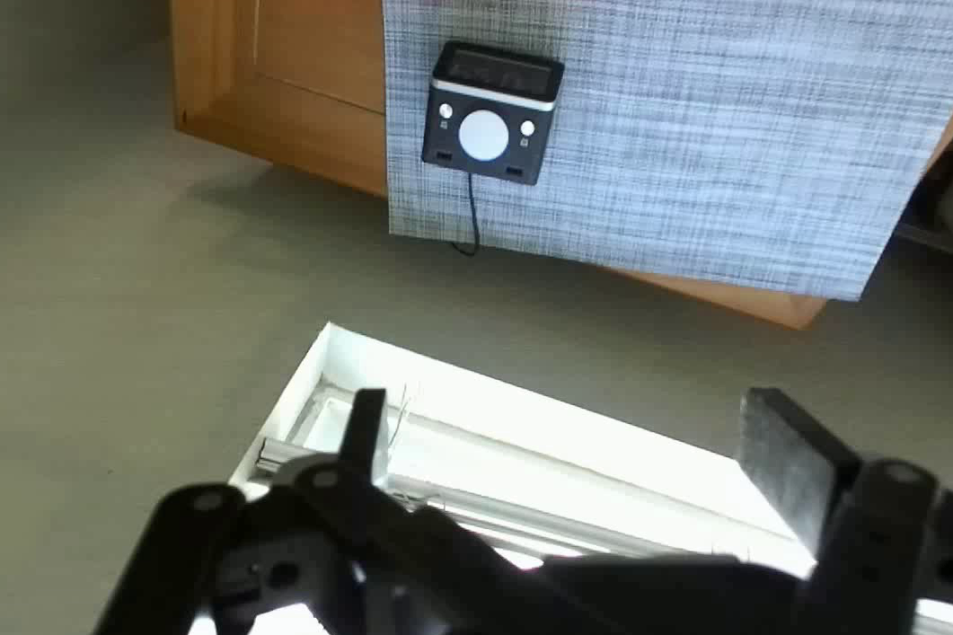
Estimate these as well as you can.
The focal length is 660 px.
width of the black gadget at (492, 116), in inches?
3.8 inches
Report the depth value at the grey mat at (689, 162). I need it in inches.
22.1 inches
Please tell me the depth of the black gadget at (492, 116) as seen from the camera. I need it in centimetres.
51.0 centimetres
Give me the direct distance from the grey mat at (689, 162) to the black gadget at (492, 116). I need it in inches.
7.1 inches
